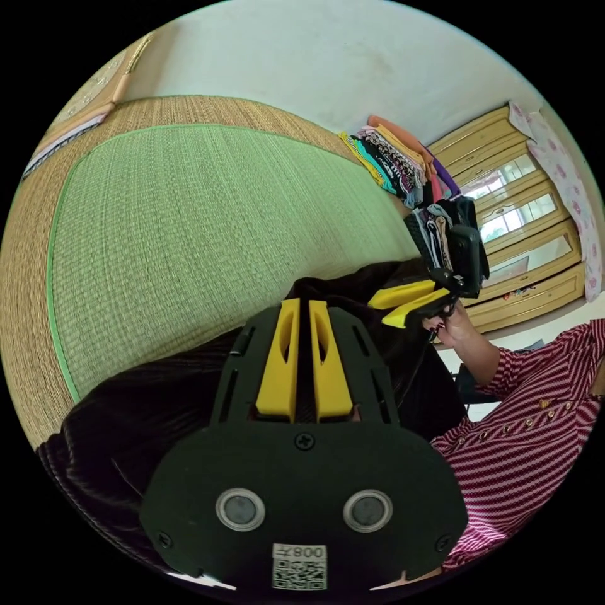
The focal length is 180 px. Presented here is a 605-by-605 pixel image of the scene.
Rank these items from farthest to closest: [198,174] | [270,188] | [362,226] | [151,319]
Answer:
1. [362,226]
2. [270,188]
3. [198,174]
4. [151,319]

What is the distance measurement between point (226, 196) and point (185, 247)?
0.112m

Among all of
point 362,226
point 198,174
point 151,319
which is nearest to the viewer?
point 151,319

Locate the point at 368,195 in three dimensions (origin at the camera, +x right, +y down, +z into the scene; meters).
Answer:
(0.235, -0.419, 0.555)

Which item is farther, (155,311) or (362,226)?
(362,226)

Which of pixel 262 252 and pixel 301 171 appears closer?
pixel 262 252

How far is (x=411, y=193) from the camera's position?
819 mm

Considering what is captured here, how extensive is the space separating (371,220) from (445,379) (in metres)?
0.516

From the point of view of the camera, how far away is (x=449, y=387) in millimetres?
367

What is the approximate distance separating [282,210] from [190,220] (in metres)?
0.160

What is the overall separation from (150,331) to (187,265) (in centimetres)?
8.6

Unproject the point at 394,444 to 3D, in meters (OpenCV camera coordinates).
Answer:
(0.029, 0.045, 0.043)

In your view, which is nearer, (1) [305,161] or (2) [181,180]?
(2) [181,180]

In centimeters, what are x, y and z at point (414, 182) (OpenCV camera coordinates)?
(58.3, -66.6, 68.8)

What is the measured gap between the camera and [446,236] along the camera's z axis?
0.605 metres

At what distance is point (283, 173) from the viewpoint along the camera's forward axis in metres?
0.317

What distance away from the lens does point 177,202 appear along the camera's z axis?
182 millimetres

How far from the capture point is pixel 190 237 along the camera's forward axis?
7.40 inches

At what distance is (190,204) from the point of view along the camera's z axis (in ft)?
0.633

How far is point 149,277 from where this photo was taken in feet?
0.495

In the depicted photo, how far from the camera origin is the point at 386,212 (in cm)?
61.0

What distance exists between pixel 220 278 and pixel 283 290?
0.088m

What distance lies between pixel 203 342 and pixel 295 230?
8.94 inches
